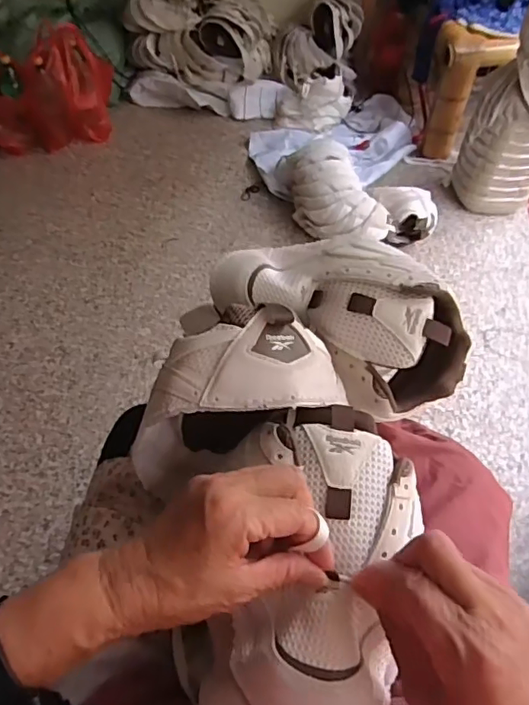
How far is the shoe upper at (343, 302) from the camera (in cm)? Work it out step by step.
Edges: (240, 250), (451, 395)
Actual size ≈ 21.4 cm
Apparent size = √((451 − 240)² + (395 − 250)²) = 256 px
Focal length ≈ 540 px
Distance from the camera = focal length × actual size ÷ apparent size = 540 × 21.4 ÷ 256 = 45.1 cm
